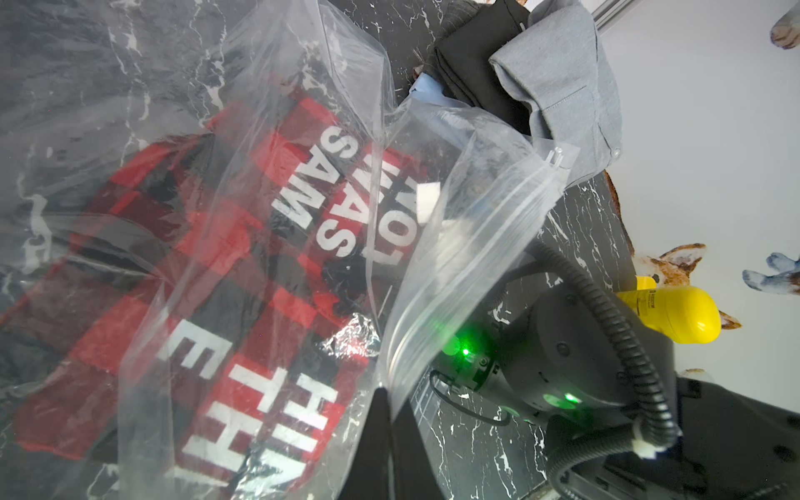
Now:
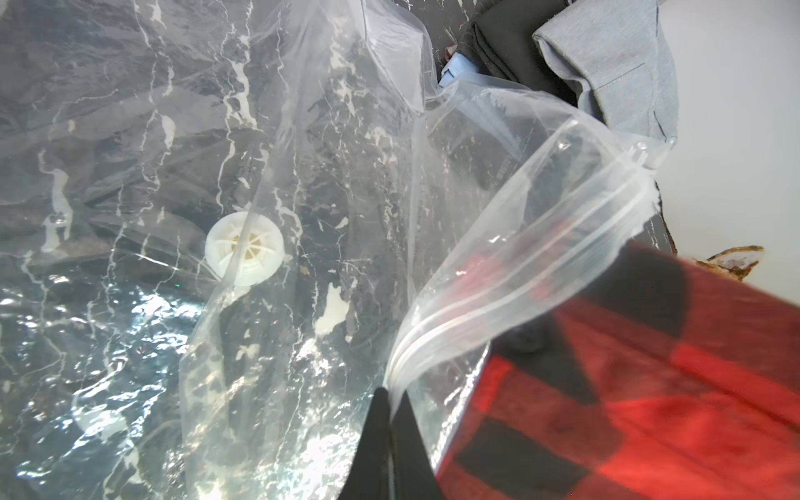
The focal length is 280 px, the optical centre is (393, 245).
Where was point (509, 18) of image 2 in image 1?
[468, 42]
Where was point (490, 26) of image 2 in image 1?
[450, 51]
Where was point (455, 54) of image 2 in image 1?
[422, 74]
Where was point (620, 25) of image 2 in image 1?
[564, 52]
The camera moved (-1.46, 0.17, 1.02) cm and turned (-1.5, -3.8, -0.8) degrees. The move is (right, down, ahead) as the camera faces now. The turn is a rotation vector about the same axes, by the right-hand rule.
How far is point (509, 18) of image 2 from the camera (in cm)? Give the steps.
In image 1: (468, 42)
Lens distortion: small, but non-square pixels can throw off triangulation
Depth ≈ 30.5 cm
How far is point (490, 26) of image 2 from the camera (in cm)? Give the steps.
In image 1: (450, 51)
Lens distortion: small, but non-square pixels can throw off triangulation
Depth ≈ 30.2 cm
